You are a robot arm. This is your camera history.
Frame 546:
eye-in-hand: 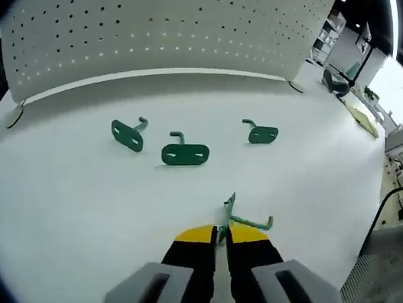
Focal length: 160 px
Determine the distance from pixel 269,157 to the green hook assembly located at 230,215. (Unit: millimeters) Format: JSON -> {"estimate_mm": 96}
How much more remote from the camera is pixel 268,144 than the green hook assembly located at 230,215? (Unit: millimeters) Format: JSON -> {"estimate_mm": 71}
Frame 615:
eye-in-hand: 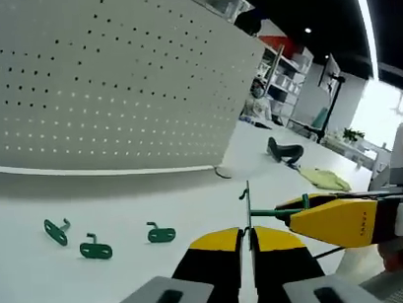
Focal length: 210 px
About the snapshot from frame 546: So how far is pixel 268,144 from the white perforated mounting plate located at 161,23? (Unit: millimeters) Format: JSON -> {"estimate_mm": 244}
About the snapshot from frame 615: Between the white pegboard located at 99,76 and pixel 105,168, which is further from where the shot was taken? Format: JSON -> {"estimate": "pixel 105,168"}
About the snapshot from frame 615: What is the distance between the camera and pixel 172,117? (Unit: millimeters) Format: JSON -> {"estimate_mm": 438}
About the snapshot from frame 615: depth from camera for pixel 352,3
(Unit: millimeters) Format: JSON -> {"estimate_mm": 1995}
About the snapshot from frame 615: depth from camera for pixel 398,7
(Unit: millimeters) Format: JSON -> {"estimate_mm": 1341}
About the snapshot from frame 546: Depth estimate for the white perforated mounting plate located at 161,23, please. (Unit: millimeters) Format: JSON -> {"estimate_mm": 185}
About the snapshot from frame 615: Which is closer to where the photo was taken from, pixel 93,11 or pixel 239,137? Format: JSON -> {"estimate": "pixel 93,11"}
